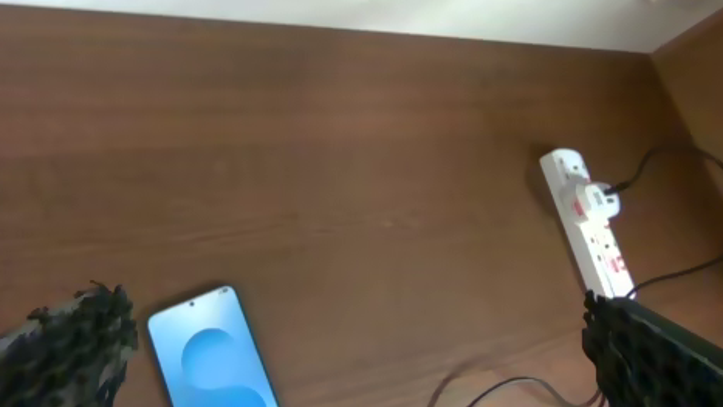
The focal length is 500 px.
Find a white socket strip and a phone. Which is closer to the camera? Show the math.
White socket strip: at (604, 271), depth ~ 62.1 cm
Phone: at (219, 387), depth ~ 39.2 cm
Depths: 39.2 < 62.1
Answer: phone
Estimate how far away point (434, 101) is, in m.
0.648
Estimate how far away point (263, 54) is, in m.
0.558
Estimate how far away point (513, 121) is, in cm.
70.1
